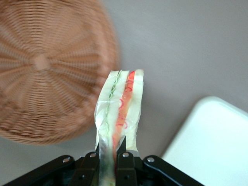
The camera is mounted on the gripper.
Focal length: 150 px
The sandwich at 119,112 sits 14 centimeters from the camera.
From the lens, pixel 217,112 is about 30 centimeters away.
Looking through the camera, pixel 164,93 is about 30 centimeters away.
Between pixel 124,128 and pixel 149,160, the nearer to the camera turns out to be pixel 149,160.
